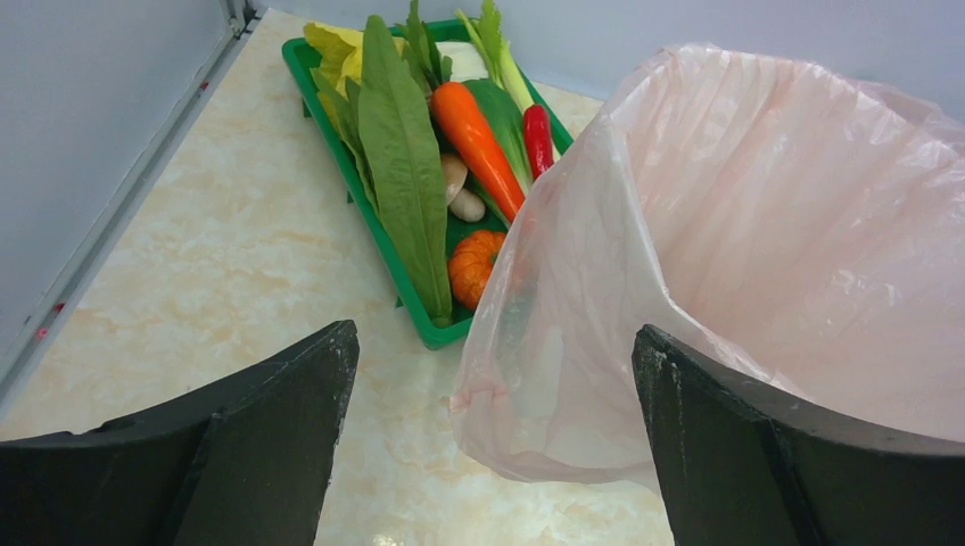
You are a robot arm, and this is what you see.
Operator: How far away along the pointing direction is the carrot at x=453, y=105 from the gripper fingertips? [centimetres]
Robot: 33.6
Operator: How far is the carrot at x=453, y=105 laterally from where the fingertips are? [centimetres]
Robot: left: 3.5
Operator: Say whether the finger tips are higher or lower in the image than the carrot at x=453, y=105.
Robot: lower
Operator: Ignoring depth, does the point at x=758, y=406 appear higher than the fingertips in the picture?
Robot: no
